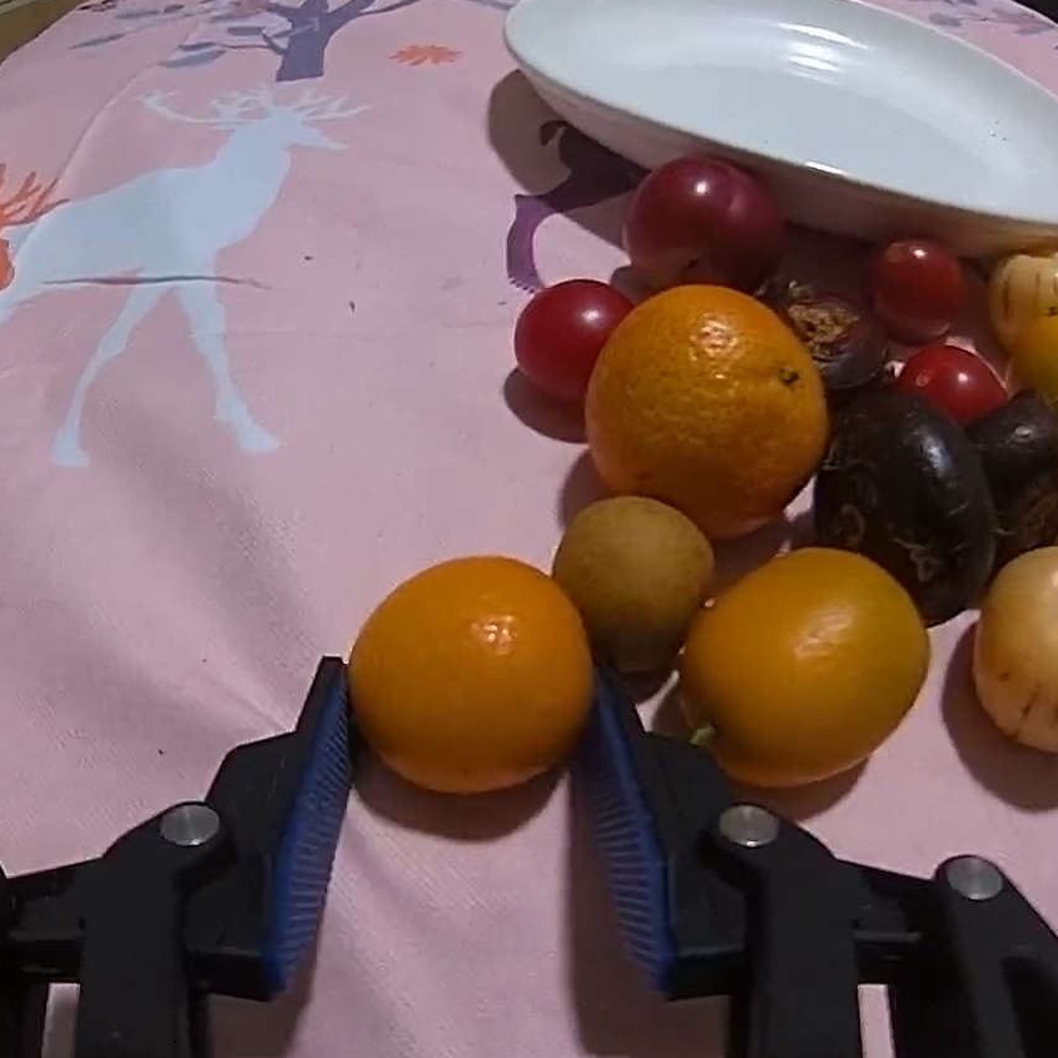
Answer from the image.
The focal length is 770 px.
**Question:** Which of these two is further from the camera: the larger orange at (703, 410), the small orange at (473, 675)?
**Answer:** the larger orange

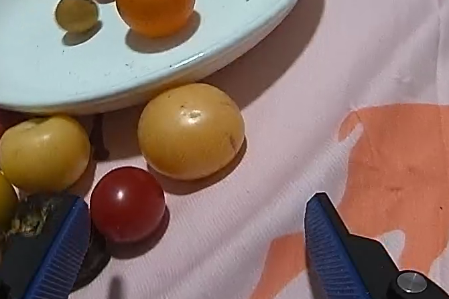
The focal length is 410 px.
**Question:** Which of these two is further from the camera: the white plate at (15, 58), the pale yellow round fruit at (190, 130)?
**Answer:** the white plate

